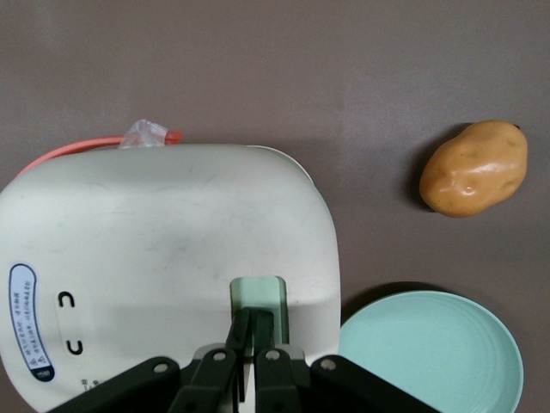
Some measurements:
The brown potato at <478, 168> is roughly 63mm across.
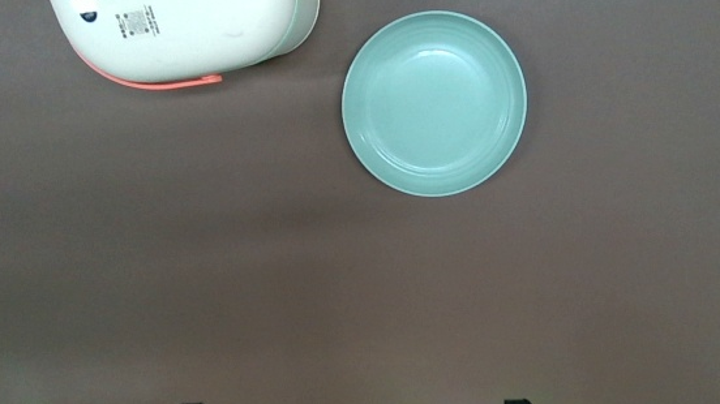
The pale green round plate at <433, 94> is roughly 199mm across.
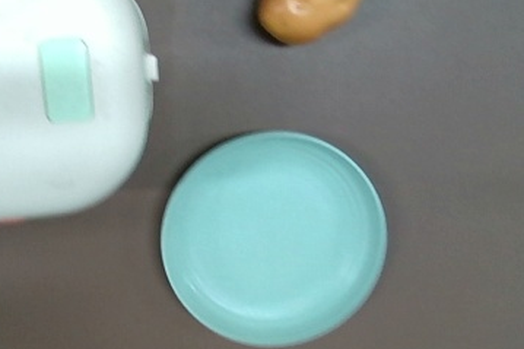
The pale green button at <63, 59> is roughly 25mm across.
